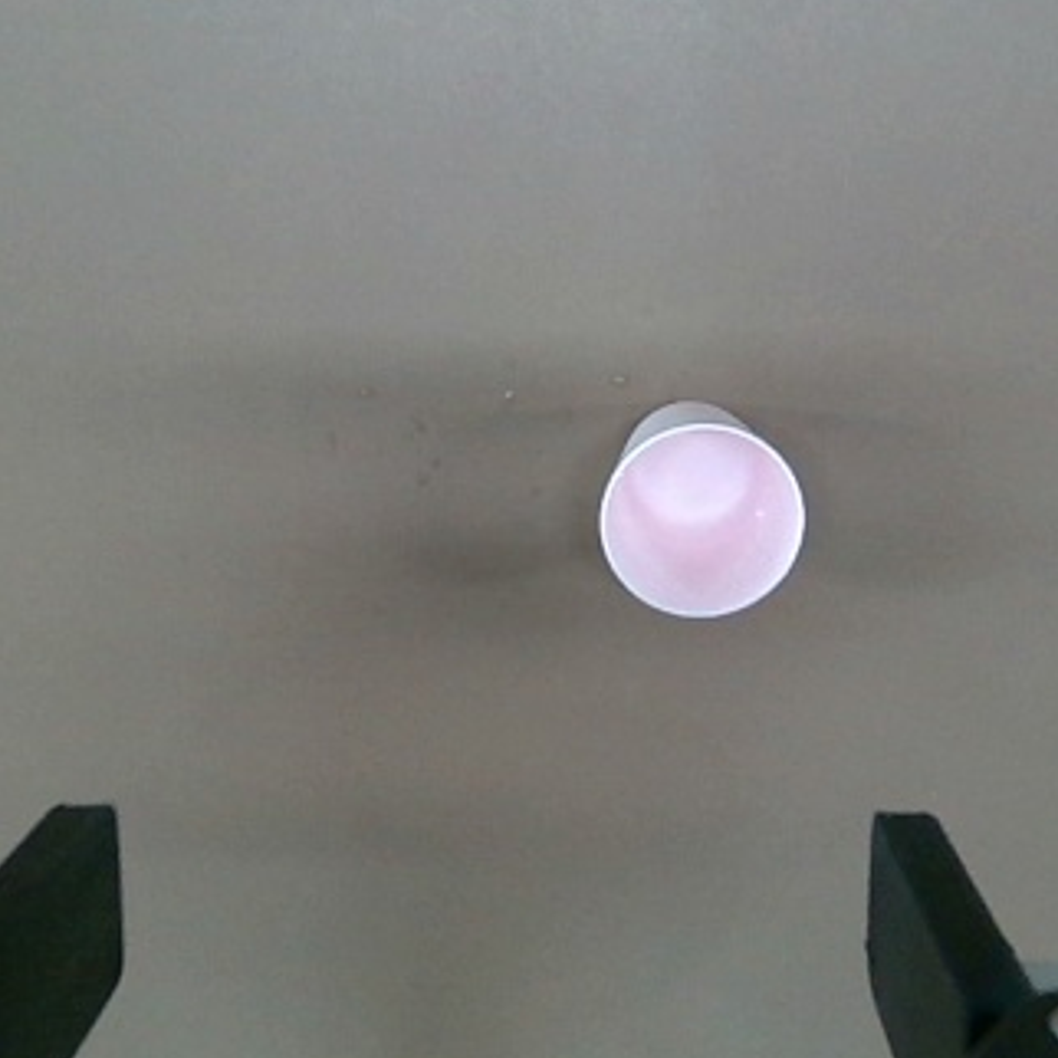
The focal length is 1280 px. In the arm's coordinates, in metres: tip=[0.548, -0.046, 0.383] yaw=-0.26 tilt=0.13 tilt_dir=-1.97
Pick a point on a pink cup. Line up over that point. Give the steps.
Pink cup: pixel (698, 501)
Spot straight below the gripper: (574, 303)
Gap right in the image ~ 0.054 m
Gap up in the image ~ -0.086 m
Image right, in the arm's axes = (cos(yaw), sin(yaw)) = (cos(-0.26), sin(-0.26)) = (0.966, -0.257)
Image up, in the arm's axes = (-sin(yaw), cos(yaw)) = (0.257, 0.966)
Move = gap right * image right + gap up * image up = 0.054 * (0.966, -0.257) + (-0.086) * (0.257, 0.966) = (0.030, -0.097) m
Target = tip + move = (0.548, -0.046) + (0.030, -0.097) = (0.578, -0.143) m
Distance to move = sqrt(0.030**2 + (-0.097)**2) = 0.102 m
Lined up before the move (within 0.02 m)? 0.102 >= 0.02, so no
